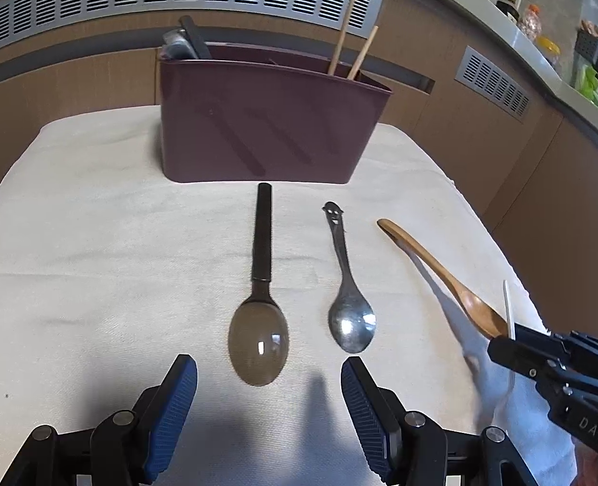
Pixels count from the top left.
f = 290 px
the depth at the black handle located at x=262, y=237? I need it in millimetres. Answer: ~200 millimetres
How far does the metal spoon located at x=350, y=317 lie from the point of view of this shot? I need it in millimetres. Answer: ~170 millimetres
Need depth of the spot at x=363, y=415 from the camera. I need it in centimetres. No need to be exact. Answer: ~8 centimetres
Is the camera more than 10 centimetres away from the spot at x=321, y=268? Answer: Yep
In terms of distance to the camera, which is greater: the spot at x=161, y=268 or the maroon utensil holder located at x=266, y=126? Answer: The maroon utensil holder located at x=266, y=126
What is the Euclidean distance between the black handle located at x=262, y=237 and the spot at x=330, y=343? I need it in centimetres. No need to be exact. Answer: ~8 centimetres
